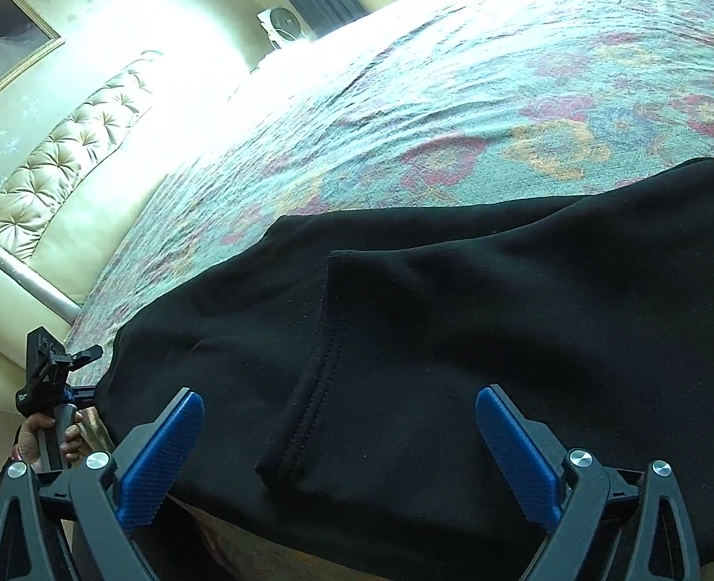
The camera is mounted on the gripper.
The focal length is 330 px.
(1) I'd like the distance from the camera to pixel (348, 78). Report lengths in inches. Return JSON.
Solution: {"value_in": 23.5}
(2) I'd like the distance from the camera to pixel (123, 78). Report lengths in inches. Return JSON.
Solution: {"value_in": 39.6}
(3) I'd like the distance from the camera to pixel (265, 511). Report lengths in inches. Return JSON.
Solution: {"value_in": 5.7}
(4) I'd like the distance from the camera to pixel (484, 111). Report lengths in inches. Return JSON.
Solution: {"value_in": 11.2}
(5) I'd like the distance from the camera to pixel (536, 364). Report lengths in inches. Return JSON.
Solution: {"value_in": 4.9}
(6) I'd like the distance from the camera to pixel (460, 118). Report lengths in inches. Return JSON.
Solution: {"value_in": 11.7}
